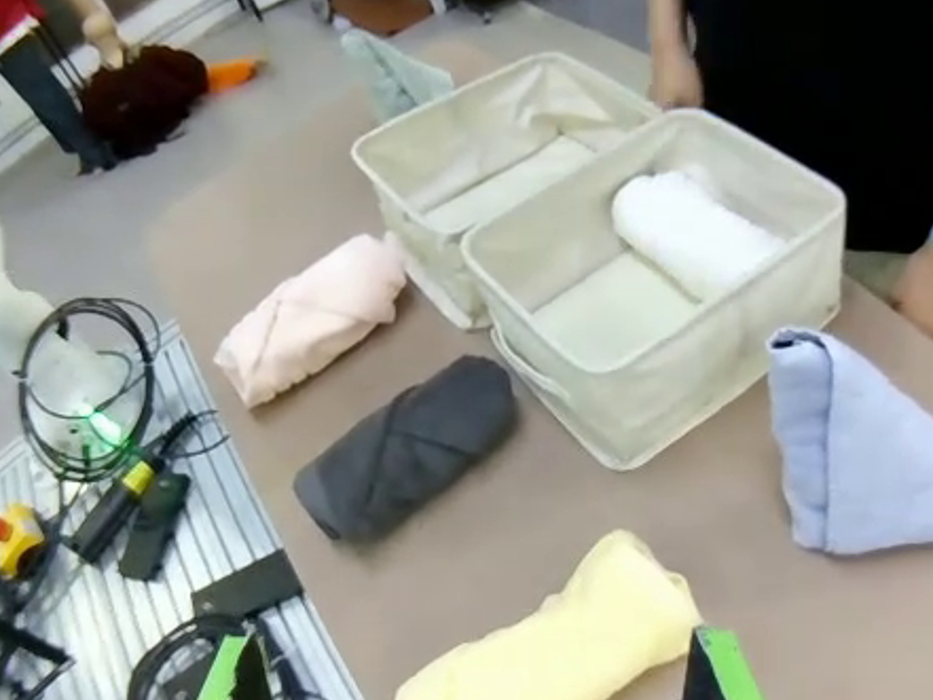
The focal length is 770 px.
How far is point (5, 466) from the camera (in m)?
1.104
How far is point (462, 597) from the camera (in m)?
0.626
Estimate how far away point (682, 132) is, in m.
0.706
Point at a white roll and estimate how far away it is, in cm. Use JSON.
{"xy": [665, 214], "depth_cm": 70.2}
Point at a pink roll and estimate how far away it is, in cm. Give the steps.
Location: (326, 309)
Opposite edges: (229, 378), (398, 258)
Apparent span = √((398 − 229)² + (378 − 258)²) = 207 px
Physical span ≈ 21.3 cm
Distance from the camera = focal length × physical span ÷ apparent span = 770 × 21.3 ÷ 207 = 79.2 cm
